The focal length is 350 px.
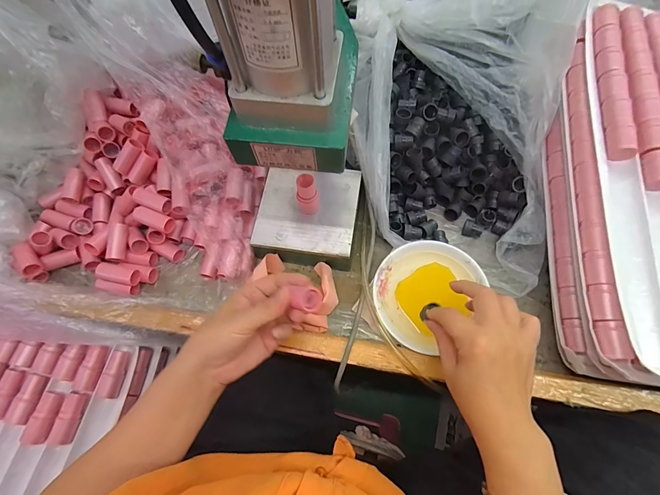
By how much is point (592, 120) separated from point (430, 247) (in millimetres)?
221

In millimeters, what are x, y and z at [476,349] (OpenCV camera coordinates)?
(122, 85, 288)

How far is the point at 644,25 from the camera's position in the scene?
16.23 inches

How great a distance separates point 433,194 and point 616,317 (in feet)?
0.78

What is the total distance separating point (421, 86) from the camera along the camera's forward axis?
492mm

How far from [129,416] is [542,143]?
0.55 metres

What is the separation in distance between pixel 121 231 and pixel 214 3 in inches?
13.49

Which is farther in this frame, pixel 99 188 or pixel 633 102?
pixel 99 188

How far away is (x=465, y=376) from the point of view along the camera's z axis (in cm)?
29.8

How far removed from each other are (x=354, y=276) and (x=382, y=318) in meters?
0.07

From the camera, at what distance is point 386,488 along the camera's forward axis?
0.35 meters

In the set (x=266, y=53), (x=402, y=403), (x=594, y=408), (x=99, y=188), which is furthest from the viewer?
(x=402, y=403)

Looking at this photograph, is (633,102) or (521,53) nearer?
(633,102)

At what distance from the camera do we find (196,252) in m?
0.47

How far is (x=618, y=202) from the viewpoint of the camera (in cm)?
34.5

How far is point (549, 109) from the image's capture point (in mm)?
416

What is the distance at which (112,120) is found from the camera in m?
0.49

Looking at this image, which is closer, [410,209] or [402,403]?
[410,209]

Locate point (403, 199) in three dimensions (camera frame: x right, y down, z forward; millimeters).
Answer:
(99, -65, 466)

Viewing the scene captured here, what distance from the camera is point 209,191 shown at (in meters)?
0.43

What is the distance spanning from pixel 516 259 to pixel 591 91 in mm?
205

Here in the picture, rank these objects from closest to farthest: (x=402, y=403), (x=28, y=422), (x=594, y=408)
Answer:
(x=594, y=408)
(x=28, y=422)
(x=402, y=403)

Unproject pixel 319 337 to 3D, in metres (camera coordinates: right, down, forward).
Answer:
(-0.013, 0.104, 0.398)
